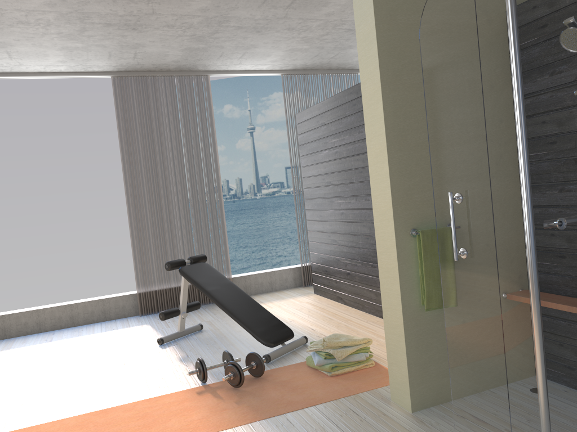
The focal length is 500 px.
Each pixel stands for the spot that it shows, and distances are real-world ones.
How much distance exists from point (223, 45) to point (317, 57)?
130 cm

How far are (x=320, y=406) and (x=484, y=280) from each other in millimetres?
1290

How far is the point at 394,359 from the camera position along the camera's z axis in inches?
109

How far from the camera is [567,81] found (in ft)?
6.20

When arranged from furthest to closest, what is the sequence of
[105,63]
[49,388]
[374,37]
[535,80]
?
[105,63], [49,388], [374,37], [535,80]

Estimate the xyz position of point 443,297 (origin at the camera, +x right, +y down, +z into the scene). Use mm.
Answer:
(725, 383, 2335)

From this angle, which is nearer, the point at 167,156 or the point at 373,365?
the point at 373,365

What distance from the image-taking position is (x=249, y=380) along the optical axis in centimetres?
336

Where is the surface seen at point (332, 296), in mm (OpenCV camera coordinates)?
(486, 883, 5494)

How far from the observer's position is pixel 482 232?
2.05 metres

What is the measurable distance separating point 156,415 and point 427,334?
64.7 inches

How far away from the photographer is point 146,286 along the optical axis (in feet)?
18.8

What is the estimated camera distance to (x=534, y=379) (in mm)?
1885

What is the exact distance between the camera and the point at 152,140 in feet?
18.9

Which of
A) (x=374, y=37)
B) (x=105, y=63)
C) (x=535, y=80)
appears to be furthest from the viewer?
(x=105, y=63)

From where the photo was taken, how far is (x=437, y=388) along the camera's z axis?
271 centimetres

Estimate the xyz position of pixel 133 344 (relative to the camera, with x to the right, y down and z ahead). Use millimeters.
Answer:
(-1411, 1174, 4558)

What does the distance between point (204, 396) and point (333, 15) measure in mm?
3346

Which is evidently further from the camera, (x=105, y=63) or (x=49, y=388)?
(x=105, y=63)

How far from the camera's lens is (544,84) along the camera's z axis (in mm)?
1847

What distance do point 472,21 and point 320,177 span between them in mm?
3496

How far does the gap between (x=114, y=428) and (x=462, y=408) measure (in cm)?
190

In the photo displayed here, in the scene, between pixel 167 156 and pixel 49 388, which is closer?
pixel 49 388
